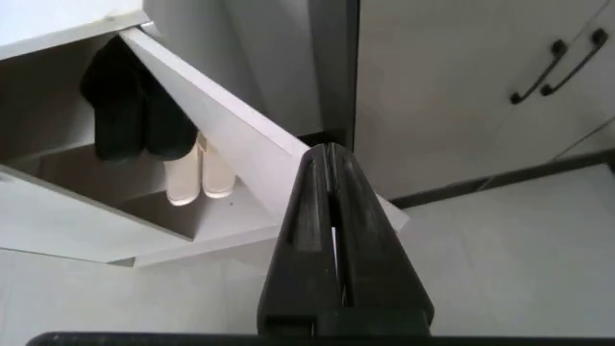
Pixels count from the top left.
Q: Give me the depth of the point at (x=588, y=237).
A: 95.0 centimeters
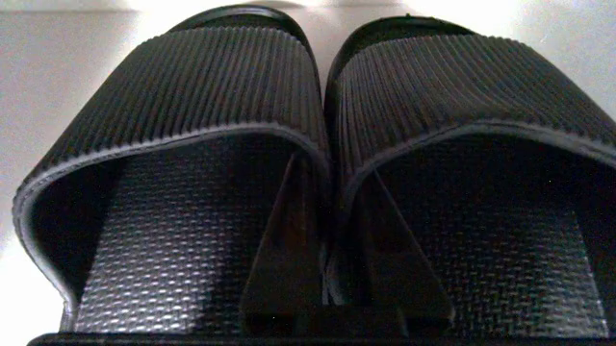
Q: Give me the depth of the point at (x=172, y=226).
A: 10.3 centimeters
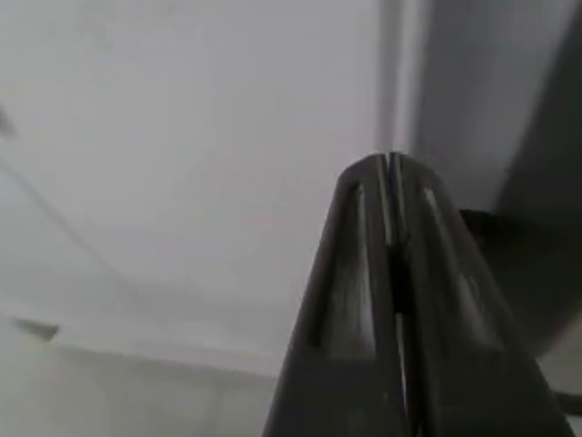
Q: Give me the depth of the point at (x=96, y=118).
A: 38.7 centimeters
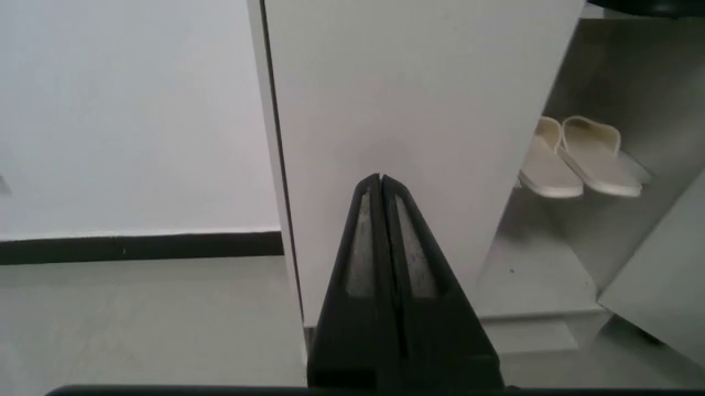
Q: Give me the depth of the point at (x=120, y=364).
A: 69.8 centimeters
